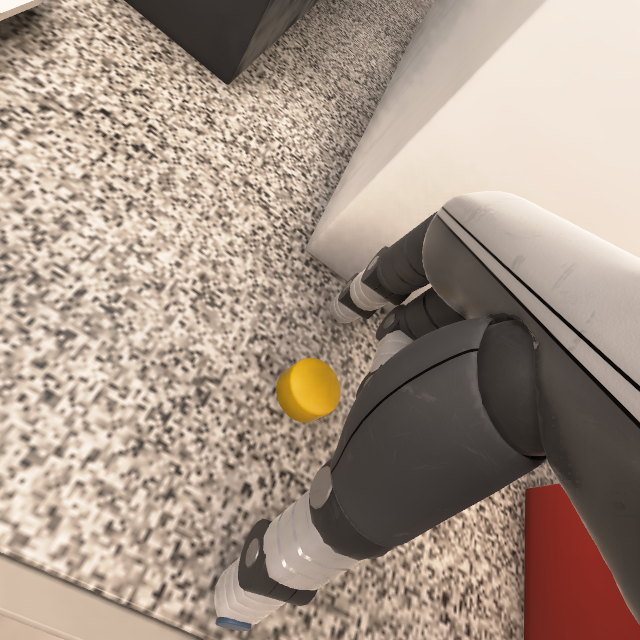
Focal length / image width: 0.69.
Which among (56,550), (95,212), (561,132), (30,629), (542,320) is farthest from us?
(30,629)

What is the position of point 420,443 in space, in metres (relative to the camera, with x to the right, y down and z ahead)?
(0.023, 0.029, 0.104)

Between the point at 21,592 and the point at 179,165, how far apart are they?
22.0cm

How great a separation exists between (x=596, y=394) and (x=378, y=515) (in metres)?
0.065

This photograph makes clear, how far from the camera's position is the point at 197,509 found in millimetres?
194

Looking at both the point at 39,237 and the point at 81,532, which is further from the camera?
the point at 39,237

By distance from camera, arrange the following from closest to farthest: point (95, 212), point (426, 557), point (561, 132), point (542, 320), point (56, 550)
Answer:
point (542, 320) → point (56, 550) → point (561, 132) → point (95, 212) → point (426, 557)

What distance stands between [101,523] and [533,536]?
10.25 inches

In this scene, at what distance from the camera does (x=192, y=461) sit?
201 mm

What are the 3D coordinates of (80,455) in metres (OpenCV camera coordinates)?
(-0.095, 0.054, 0.179)

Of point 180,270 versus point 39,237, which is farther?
point 180,270

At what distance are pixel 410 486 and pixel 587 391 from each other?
0.159 ft

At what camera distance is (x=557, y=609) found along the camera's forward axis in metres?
0.255

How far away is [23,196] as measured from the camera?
21.0 cm

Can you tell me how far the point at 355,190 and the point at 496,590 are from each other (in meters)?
0.252

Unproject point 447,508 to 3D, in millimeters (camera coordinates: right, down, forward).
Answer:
(32, 47, 111)

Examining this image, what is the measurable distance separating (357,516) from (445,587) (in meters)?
0.166

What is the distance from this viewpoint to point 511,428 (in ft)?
0.315

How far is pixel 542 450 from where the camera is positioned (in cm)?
9.7

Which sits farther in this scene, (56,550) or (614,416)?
(56,550)

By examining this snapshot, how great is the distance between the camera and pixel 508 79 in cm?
19.0

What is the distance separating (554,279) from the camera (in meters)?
0.097

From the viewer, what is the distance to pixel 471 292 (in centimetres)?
12.4
